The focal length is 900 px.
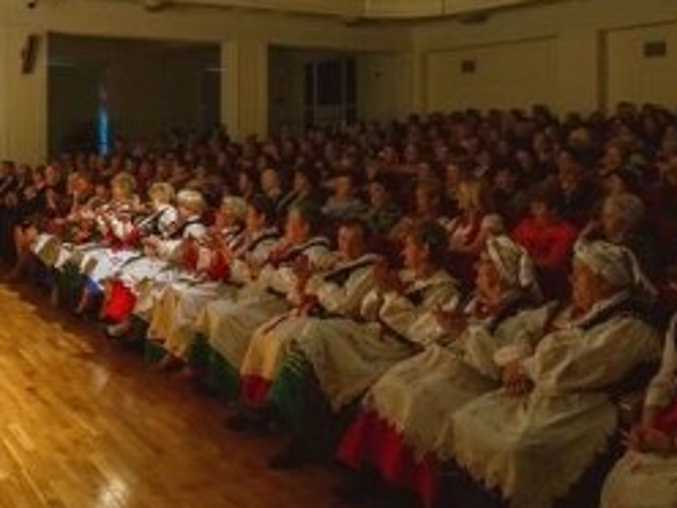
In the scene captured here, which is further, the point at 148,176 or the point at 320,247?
the point at 148,176

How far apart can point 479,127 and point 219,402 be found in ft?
13.7

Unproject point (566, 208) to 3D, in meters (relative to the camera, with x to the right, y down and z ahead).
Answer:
(1.09, -0.22, 4.38)

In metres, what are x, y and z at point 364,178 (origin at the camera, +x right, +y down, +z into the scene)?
(0.17, -0.52, 6.07)

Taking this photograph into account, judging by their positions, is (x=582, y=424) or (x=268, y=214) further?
(x=268, y=214)

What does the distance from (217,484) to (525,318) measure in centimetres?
119

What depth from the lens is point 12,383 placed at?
419 cm

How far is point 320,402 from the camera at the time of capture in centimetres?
318

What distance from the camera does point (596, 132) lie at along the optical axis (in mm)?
6724

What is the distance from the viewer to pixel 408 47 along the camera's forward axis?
10.6 metres

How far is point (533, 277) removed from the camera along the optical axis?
3001 mm

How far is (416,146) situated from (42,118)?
4025mm

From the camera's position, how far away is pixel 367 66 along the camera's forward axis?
11163 millimetres

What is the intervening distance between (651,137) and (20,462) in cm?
472

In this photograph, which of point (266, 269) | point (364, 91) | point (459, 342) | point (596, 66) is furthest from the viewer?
point (364, 91)

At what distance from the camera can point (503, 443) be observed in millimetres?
2337

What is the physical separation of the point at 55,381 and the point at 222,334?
3.25ft

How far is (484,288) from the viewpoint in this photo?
2930 millimetres

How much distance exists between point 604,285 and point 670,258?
133cm

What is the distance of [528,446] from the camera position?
7.54ft

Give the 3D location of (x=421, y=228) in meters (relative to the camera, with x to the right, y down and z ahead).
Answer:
(0.31, -0.10, 3.40)

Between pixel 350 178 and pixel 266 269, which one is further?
pixel 350 178

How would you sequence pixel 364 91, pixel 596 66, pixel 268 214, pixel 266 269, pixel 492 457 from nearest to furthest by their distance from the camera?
pixel 492 457 < pixel 266 269 < pixel 268 214 < pixel 596 66 < pixel 364 91
